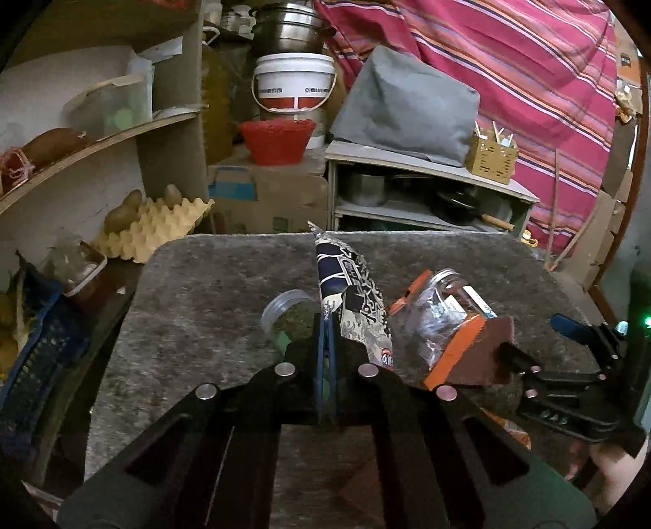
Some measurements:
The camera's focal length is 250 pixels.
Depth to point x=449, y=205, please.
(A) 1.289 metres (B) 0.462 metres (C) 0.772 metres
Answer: C
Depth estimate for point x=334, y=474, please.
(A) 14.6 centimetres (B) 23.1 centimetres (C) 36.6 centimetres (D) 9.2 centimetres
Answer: A
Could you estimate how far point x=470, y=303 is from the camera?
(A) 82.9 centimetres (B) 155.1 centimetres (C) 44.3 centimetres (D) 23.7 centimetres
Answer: D
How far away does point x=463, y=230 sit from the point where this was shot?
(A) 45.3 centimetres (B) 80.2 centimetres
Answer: B
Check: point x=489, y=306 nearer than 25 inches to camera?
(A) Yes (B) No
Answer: A
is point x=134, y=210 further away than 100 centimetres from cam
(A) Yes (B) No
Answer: B
